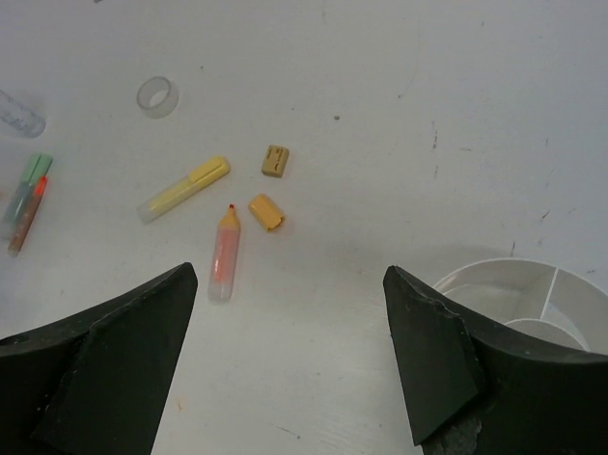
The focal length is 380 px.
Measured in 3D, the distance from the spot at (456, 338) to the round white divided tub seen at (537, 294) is 21 cm.
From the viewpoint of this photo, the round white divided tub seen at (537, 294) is 25 cm away.
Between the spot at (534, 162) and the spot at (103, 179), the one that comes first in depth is the spot at (534, 162).
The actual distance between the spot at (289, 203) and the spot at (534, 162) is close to 25 cm.
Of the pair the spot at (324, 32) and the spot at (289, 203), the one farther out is the spot at (324, 32).
